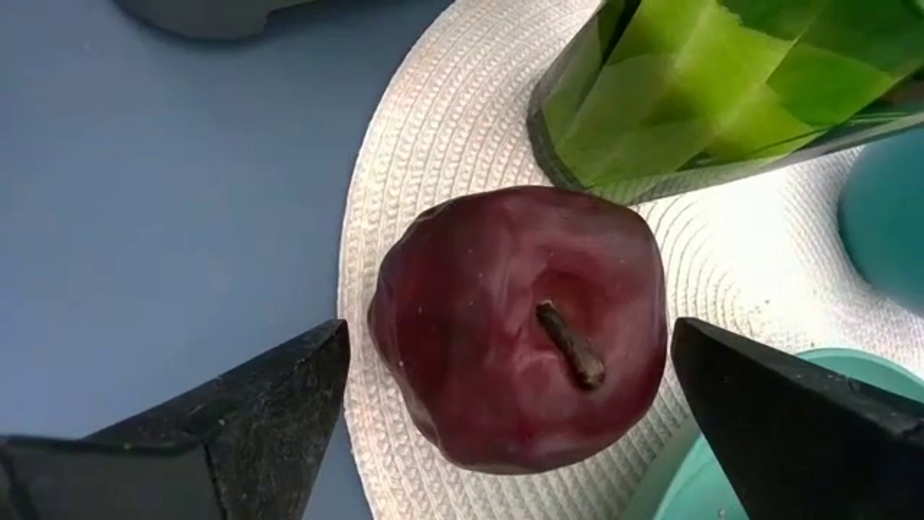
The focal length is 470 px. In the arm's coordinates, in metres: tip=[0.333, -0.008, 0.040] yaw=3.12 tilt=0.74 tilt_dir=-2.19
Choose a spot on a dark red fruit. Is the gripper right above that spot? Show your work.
Dark red fruit: pixel (519, 331)
Where the gripper would land: (509, 346)
Error right in the image ≈ -0.011 m (measured parallel to the ground, though from here the point appears right of the landing spot)
Error up in the image ≈ 0.001 m
Image right, in the arm's axes = (cos(yaw), sin(yaw)) = (cos(3.12), sin(3.12)) = (-1.000, 0.022)
Image up, in the arm's axes = (-sin(yaw), cos(yaw)) = (-0.022, -1.000)
Move = error right × image right + error up × image up = -0.011 × (-1.000, 0.022) + 0.001 × (-0.022, -1.000) = (0.011, -0.001) m
Target = tip + move = (0.333, -0.008) + (0.011, -0.001) = (0.344, -0.009) m
Distance to move = √(0.011² + (-0.001)²) = 0.011 m
Lined up (within 0.02 m)? 0.011 < 0.02, so yes
